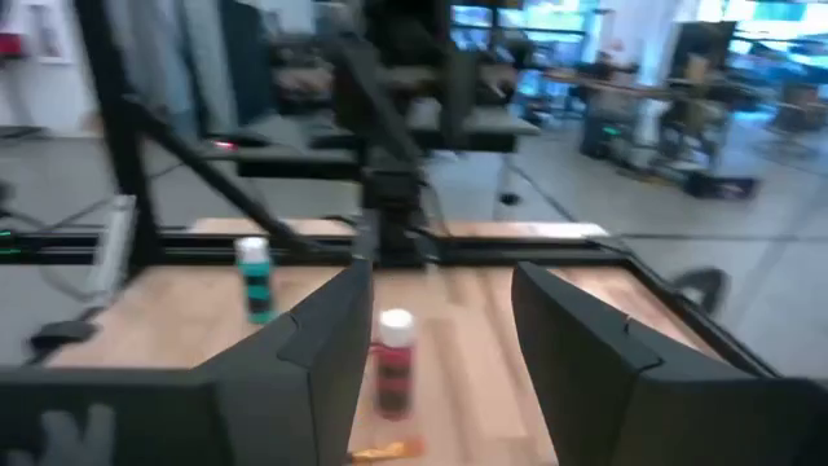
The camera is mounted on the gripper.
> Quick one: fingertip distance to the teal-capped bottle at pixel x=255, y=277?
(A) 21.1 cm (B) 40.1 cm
(B) 40.1 cm
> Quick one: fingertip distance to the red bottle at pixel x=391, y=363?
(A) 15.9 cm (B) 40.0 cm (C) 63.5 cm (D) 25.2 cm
(D) 25.2 cm
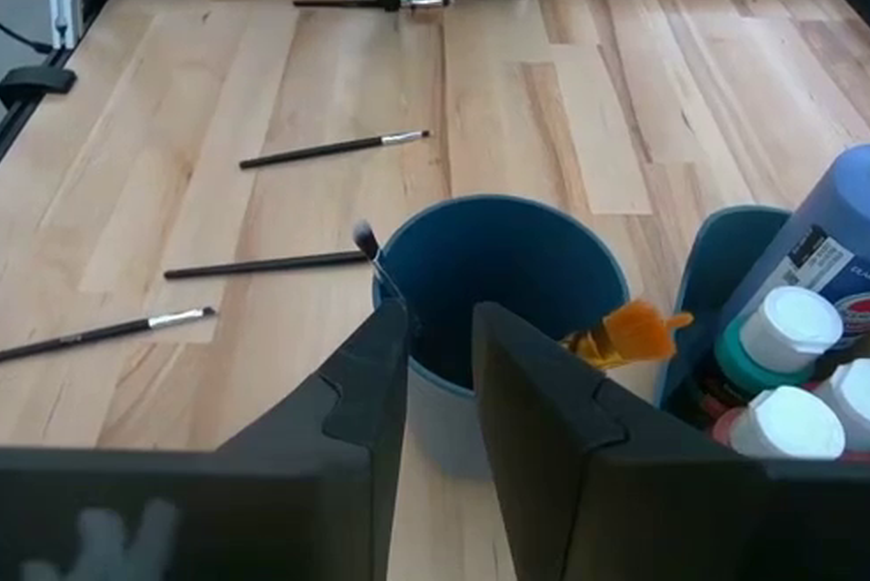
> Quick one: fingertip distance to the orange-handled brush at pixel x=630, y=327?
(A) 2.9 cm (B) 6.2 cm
(B) 6.2 cm
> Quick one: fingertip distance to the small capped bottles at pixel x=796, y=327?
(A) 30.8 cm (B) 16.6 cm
(B) 16.6 cm
